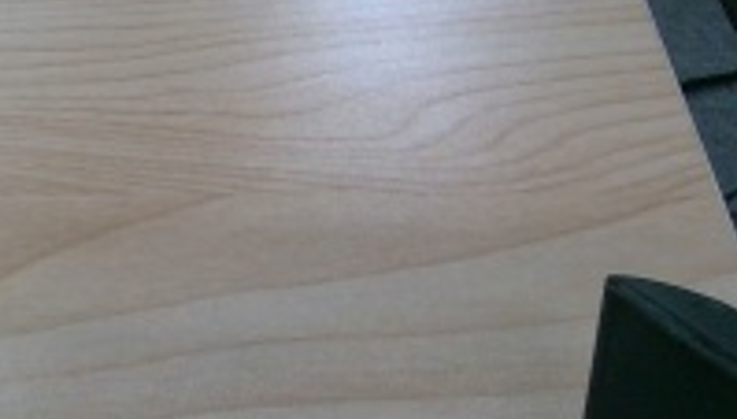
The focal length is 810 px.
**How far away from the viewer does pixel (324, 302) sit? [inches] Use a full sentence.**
From where the picture was taken, pixel (324, 302) is about 5.4 inches away.

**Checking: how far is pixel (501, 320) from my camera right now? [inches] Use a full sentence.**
Measured from the camera, pixel (501, 320) is 5.3 inches away.

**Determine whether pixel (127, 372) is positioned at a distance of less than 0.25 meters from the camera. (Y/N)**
Y

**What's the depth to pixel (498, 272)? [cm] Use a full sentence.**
The distance between the lens and pixel (498, 272) is 14.2 centimeters.

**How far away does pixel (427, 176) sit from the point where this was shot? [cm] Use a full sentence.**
In this image, the depth of pixel (427, 176) is roughly 15.6 centimeters.

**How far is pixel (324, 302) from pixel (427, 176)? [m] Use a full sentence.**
Measured in 3D, the distance from pixel (324, 302) to pixel (427, 176) is 0.034 meters.

